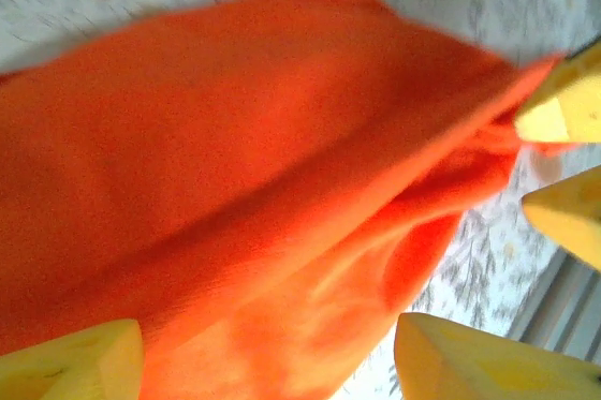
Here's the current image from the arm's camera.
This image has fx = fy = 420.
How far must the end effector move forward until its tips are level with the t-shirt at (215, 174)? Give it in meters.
Approximately 0.107 m.
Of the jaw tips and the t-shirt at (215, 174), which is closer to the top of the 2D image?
The t-shirt at (215, 174).
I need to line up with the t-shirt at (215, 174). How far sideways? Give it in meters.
0.023 m left.
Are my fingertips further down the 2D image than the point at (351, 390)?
No.
